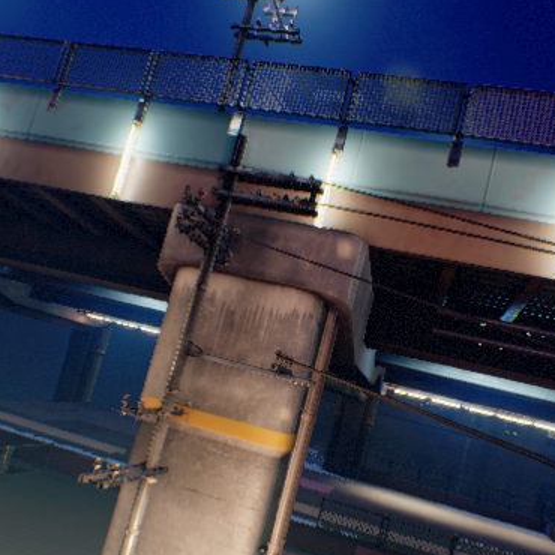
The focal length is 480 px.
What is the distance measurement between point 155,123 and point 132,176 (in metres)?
1.40

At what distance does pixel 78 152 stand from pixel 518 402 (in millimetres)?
25417

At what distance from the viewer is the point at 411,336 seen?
12881mm

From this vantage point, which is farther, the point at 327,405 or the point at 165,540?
the point at 327,405

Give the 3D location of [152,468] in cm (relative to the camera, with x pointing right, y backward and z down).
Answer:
(-200, -750, 309)

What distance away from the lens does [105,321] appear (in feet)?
148

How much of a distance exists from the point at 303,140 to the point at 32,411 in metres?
29.9

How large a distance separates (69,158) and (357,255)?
7849mm

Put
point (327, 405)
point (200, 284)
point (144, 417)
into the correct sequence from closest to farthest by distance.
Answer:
point (200, 284)
point (144, 417)
point (327, 405)

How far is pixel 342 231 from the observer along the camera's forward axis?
9695 millimetres

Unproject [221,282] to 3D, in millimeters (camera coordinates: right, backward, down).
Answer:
(-1129, -10098, 164)

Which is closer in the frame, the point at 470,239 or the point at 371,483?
the point at 470,239

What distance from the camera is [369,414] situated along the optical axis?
3774cm

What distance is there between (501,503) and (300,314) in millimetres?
45660

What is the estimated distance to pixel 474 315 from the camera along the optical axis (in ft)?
40.4

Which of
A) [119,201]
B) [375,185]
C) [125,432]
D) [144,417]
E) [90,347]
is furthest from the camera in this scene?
[90,347]

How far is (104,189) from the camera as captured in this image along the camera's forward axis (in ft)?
40.6

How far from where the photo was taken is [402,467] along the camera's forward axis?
150 feet

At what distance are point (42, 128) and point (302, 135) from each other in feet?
22.3

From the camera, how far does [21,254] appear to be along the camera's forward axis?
16803 millimetres

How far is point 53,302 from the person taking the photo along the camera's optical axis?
37.4m

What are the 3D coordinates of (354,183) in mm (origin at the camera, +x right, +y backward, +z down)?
(1725, -10768, -1981)
